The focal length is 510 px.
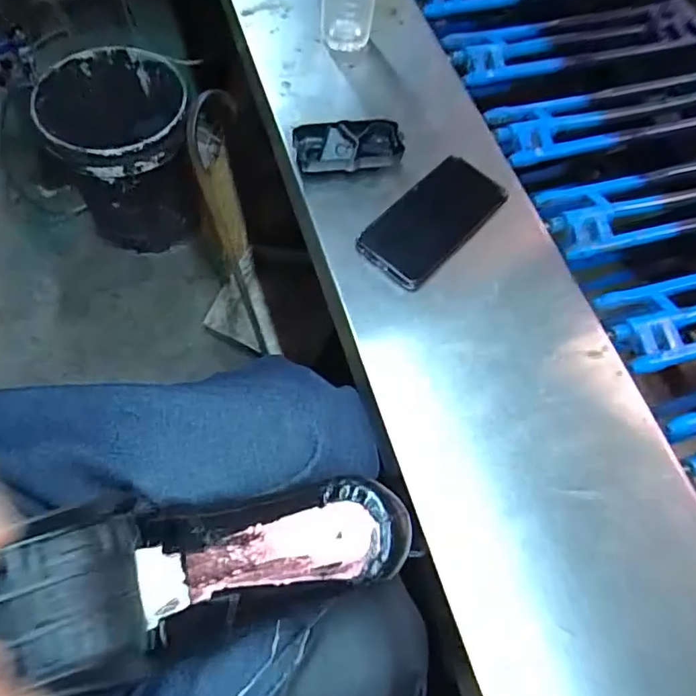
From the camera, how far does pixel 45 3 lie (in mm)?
1340

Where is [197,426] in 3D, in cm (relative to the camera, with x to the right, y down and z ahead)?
(-10.9, 5.7, 36.2)

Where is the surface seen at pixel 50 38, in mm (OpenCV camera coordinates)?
(-831, -861, 1404)

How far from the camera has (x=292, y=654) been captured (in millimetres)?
322

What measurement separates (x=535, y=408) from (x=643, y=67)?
60.4 cm

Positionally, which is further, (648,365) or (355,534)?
(648,365)

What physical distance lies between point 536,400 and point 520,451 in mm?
53

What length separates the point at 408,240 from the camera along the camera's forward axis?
518mm

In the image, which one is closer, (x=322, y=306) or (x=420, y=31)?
(x=420, y=31)

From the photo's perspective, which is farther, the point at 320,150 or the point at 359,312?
the point at 320,150

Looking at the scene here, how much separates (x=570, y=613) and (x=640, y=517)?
10.3 cm

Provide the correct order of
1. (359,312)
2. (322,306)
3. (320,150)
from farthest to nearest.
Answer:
1. (322,306)
2. (320,150)
3. (359,312)

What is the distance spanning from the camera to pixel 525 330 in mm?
499

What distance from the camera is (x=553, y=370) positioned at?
0.48m

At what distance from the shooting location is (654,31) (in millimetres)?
807

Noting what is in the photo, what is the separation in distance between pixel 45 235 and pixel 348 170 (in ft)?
3.70

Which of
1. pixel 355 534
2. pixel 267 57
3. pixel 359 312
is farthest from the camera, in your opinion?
pixel 267 57

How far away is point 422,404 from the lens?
453 millimetres

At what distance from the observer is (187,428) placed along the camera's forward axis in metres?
0.36

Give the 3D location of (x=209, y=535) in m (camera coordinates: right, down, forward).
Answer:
(-0.086, 0.116, 0.311)

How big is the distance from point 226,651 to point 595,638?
269 mm

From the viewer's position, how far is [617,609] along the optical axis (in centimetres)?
39.8

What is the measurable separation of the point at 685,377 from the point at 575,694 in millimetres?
822
